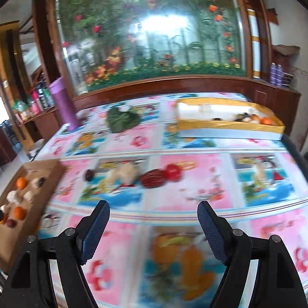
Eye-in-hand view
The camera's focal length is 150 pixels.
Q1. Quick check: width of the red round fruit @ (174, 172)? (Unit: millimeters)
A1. about 30 millimeters

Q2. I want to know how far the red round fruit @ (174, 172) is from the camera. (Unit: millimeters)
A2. about 234 millimeters

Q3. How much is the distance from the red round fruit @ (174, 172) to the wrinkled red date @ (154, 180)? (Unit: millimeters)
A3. about 35 millimeters

